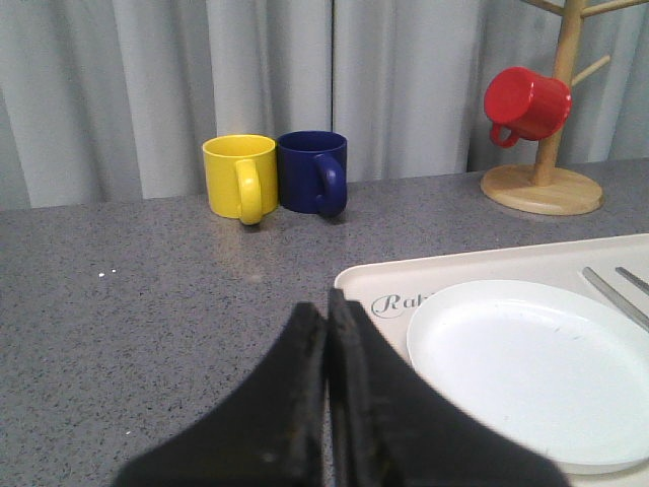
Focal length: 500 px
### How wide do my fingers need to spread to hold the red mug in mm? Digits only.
94

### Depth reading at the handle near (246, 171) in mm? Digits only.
555

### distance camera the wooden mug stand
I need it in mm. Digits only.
648

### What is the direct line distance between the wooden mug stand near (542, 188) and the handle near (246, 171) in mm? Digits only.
380

